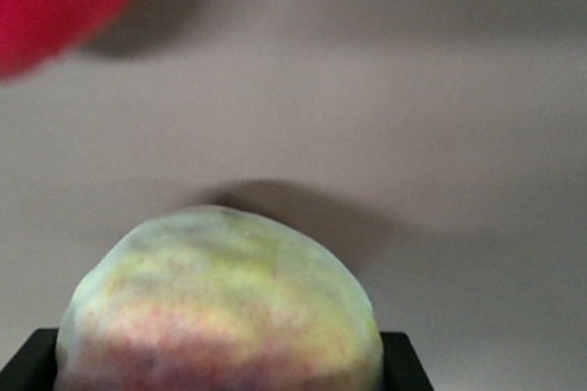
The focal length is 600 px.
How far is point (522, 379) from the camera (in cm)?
18.1
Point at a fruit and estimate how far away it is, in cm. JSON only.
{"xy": [215, 305], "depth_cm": 12.7}
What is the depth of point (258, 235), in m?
0.14
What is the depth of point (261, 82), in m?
0.16
